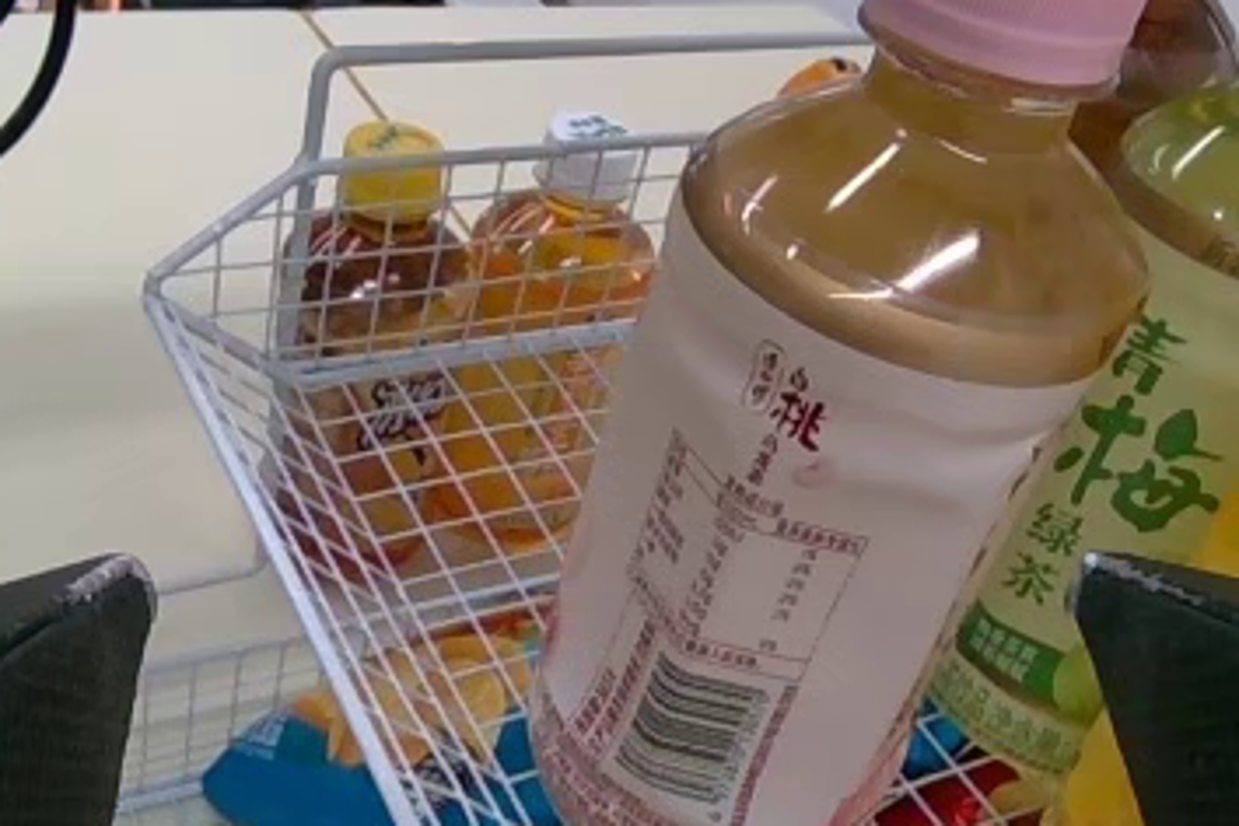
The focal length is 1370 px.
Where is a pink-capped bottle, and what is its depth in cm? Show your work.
Position in the image: (904, 274)
Edges: (655, 277), (1025, 468)
Size in the image = √((1025 - 655)² + (468 - 277)²) = 416 px
True size ≈ 5.4 cm
Depth = focal length × true size / size in the image = 1370 × 5.4 / 416 = 17.8 cm
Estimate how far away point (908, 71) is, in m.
0.162
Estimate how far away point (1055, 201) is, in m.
0.166
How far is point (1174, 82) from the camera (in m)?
0.224
